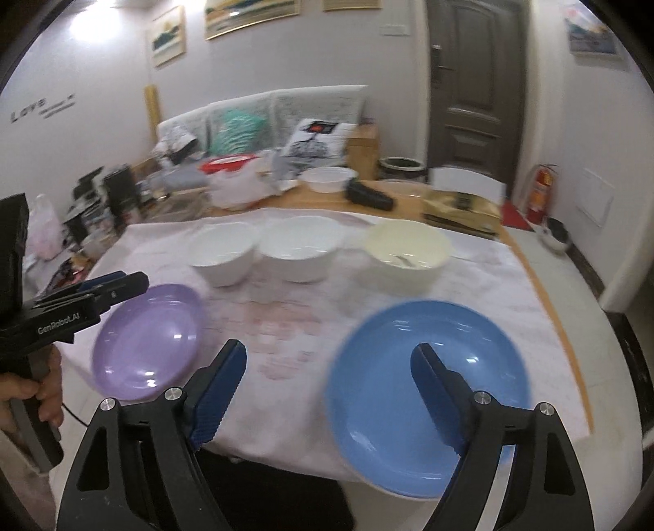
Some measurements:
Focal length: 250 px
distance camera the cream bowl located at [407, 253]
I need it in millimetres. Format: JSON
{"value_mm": 368}
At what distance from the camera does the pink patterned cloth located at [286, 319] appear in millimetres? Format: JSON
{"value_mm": 304}
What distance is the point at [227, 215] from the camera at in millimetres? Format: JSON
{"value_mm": 543}
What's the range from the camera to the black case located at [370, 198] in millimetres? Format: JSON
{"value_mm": 522}
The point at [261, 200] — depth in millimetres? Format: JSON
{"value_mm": 602}
